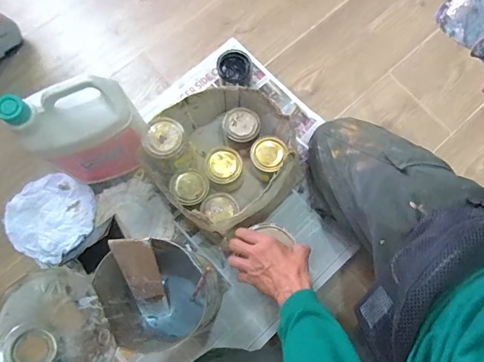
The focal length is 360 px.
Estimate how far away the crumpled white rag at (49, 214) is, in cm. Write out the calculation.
Edges: (49, 173), (49, 267)
Actual span: about 18.6 cm
Span in pixels = 267 - 173 = 94 px
Depth = focal length * actual span / span in pixels = 360 * 18.6 / 94 = 71.2 cm
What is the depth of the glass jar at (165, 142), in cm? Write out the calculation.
Edges: (142, 146), (193, 146)
Actual span: about 9.0 cm
Span in pixels = 193 - 142 = 51 px
Depth = focal length * actual span / span in pixels = 360 * 9.0 / 51 = 63.5 cm
